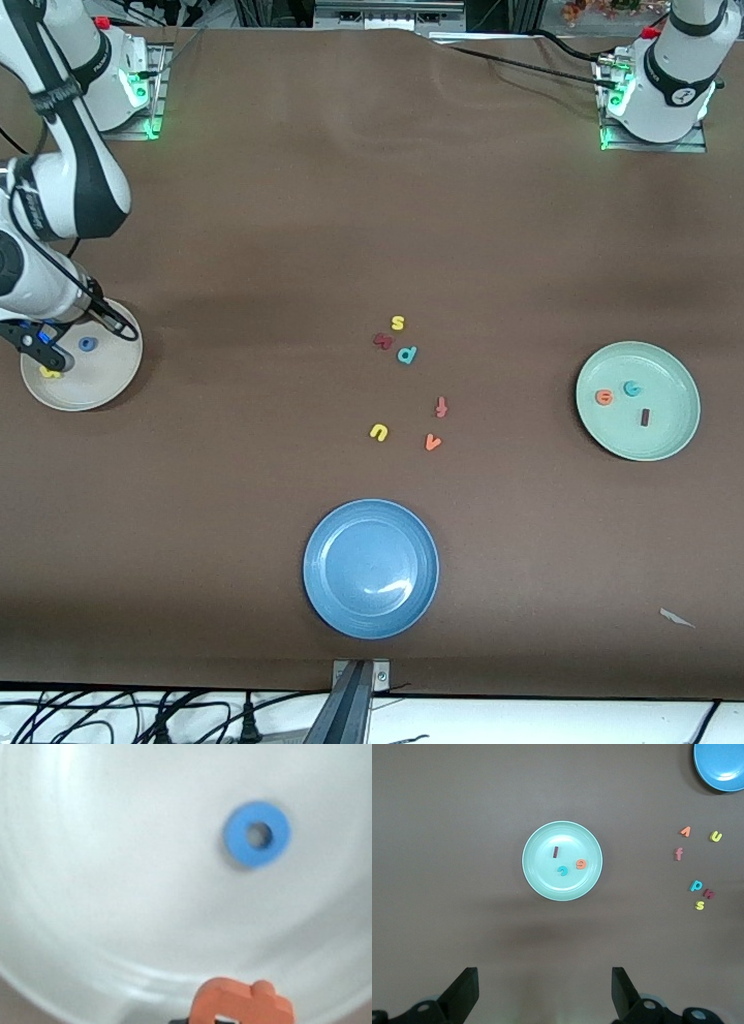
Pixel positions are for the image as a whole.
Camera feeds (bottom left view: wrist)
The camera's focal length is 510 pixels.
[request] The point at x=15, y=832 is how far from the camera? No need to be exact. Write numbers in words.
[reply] nineteen centimetres
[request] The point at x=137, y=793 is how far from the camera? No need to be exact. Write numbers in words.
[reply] nineteen centimetres
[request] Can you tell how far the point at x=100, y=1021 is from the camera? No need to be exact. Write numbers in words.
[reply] twenty centimetres
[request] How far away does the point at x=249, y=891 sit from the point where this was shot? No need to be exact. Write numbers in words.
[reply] twenty-one centimetres
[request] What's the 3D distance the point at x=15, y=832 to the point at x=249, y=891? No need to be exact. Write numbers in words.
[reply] nine centimetres
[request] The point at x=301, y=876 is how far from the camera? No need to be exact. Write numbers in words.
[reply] twenty-one centimetres
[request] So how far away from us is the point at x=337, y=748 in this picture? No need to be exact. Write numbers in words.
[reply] nineteen centimetres
